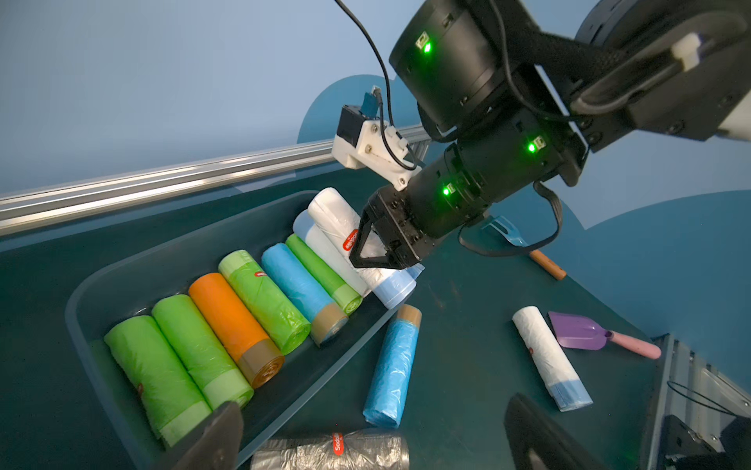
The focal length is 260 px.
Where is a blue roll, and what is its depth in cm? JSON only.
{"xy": [387, 395], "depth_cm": 30.0}
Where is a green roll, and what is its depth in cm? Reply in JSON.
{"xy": [176, 407], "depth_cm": 24.3}
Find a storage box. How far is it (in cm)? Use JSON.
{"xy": [121, 292], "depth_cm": 29.8}
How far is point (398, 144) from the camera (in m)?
0.230
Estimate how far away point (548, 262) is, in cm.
56.7
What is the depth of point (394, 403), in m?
0.296
